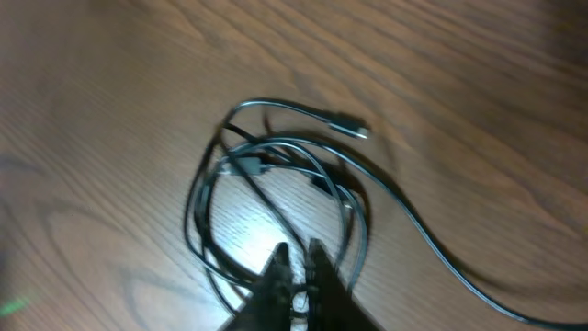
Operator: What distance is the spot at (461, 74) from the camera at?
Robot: Roughly 18.9 centimetres.
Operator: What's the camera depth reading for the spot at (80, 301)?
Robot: Roughly 28.1 centimetres.
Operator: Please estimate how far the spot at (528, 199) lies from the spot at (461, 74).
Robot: Roughly 8.8 centimetres.
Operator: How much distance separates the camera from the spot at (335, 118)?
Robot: Roughly 20.9 centimetres.
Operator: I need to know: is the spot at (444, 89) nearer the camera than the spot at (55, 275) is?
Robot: Yep.
